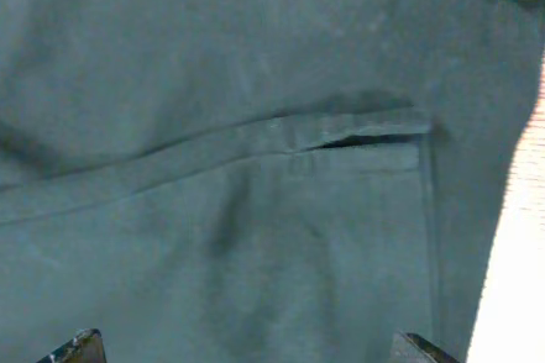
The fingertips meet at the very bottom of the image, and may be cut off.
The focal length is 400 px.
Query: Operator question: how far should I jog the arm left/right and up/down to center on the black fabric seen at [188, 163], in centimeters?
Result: left: 2.6, up: 2.3
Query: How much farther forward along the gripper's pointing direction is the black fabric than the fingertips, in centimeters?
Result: 7.0
